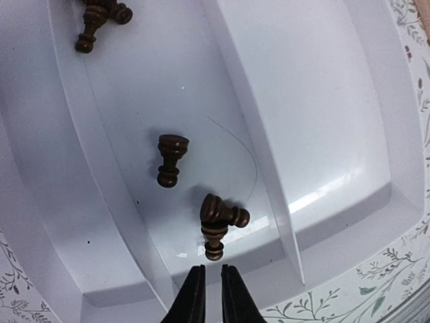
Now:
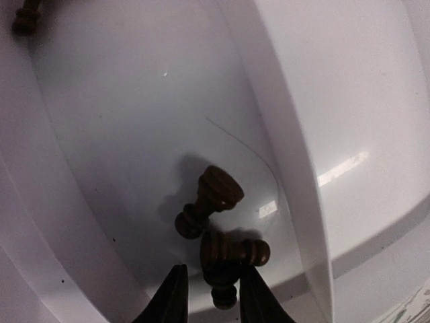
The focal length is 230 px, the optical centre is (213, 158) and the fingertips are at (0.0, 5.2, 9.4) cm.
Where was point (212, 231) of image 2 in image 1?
[213, 194]
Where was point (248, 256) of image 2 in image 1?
[234, 217]
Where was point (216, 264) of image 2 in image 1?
[210, 218]
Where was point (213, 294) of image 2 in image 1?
[206, 246]
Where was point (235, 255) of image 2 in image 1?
[225, 215]
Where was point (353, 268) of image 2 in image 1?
[320, 241]
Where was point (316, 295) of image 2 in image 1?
[290, 258]
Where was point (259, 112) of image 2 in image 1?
[242, 113]
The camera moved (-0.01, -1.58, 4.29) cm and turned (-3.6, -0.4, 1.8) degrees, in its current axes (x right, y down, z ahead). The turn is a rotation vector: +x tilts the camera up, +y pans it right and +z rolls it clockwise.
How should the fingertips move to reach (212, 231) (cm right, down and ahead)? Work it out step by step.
Match in image 1: (213, 194)
Lens distortion: small
Corrected for the turn = (213, 194) rotated by (3.6, 0.4, -1.8) degrees = (215, 179)
Disparity in y = 179 - 231 = -52 px
Pixels from centre = 179 - 158 = 21 px
Depth = (focal length · move down - pixels from centre · move ahead) / disparity = (230 · (-1.58) - 21 · 4.29) / (-52) = (-363.4 - 90.09) / (-52) = -453.49 / (-52) = 8.7 cm
Right of the camera = (x - centre x) · depth / focal length = (212 - 213) · 8.7 / 230 = 0.0 cm
Down from the camera = (y - centre y) · depth / focal length = (231 - 158) · 8.7 / 230 = 2.8 cm
From the fingertips = (right, down, depth) - fingertips = (0.0, 2.8, 8.7) - (0.0, 5.2, 9.4) = (0.0, -2.4, -0.7) cm
Between the fingers? no
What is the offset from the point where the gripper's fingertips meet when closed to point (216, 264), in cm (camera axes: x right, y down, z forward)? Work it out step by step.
Match in image 1: (210, 218)
Lens distortion: too large to triangulate
Estimated depth ≈ 8.4 cm
Right of the camera ≈ 0.1 cm
Down from the camera ≈ 4.2 cm
From the fingertips = (right, down, depth) - fingertips = (0.1, 4.2, 8.4) - (0.0, 5.2, 9.4) = (0.1, -1.0, -1.0) cm
Between the fingers? maybe
